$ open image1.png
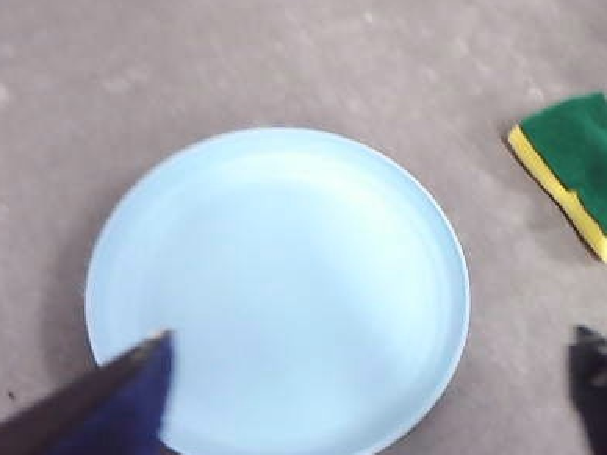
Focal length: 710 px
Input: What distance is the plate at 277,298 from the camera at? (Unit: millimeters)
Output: 396 mm.
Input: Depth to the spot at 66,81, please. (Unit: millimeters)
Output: 474 mm.
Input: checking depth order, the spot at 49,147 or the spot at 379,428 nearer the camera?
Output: The spot at 379,428.
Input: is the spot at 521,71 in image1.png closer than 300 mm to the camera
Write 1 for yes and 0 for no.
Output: 0
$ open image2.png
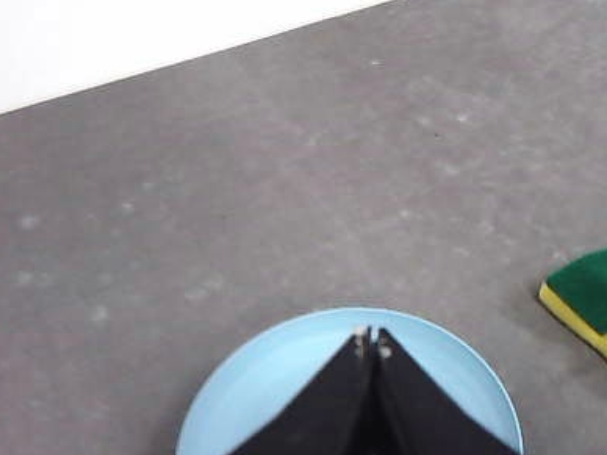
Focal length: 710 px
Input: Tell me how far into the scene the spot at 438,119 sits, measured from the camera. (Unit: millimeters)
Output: 696 mm.
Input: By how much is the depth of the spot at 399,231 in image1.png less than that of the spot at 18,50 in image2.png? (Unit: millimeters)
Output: 318 mm.
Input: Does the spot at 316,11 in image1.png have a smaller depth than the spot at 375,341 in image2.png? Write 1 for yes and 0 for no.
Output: 0
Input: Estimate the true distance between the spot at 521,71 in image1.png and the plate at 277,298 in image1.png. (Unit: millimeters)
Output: 250 mm.
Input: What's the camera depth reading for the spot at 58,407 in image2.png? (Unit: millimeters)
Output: 487 mm.
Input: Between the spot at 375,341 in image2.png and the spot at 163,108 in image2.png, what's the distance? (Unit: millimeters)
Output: 658 mm.
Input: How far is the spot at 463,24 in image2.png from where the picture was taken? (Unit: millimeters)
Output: 836 mm.
